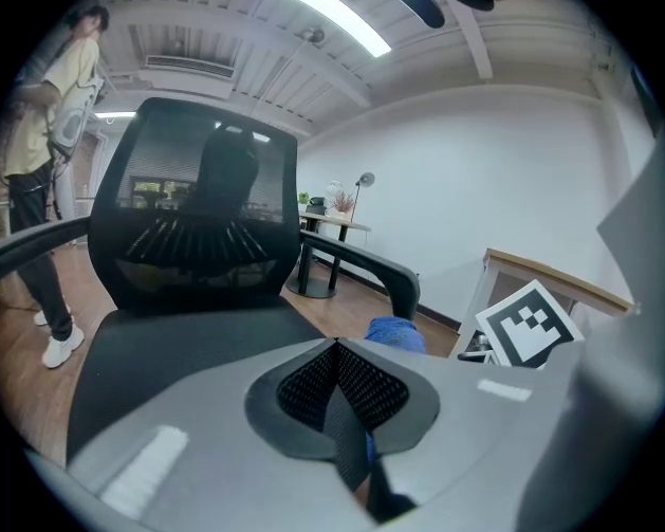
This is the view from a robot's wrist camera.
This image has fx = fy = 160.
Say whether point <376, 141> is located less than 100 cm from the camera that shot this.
Nope.
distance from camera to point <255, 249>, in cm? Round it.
36 cm.
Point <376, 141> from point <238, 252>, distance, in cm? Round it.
251 cm.
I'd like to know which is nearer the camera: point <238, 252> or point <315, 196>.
Point <238, 252>.
